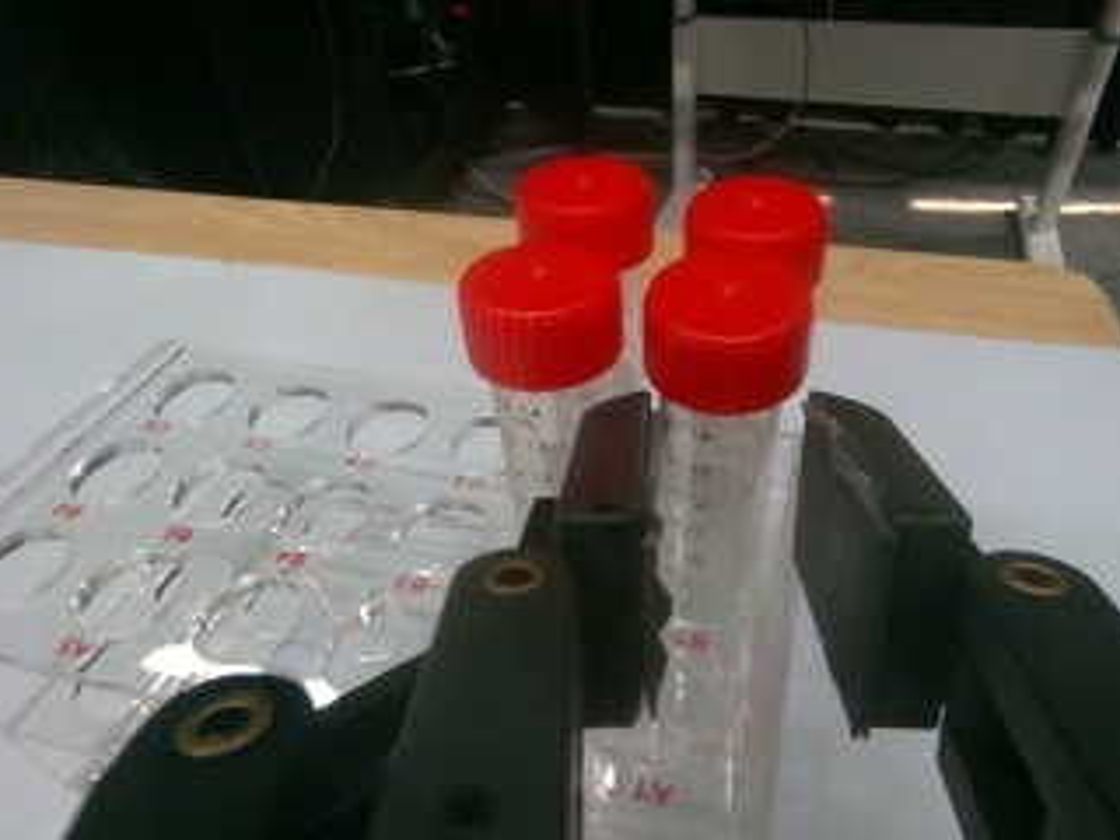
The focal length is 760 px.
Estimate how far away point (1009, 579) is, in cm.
6.8
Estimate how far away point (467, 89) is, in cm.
185.4
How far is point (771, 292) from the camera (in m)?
0.081
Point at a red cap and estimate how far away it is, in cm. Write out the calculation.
Position in the image: (729, 306)
Edge pixels: (728, 257), (728, 414)
Apparent span = 414 - 257 = 157 px
True span ≈ 1.7 cm
Distance from the camera = focal length · true span / apparent span = 760 · 1.7 / 157 = 8.2 cm
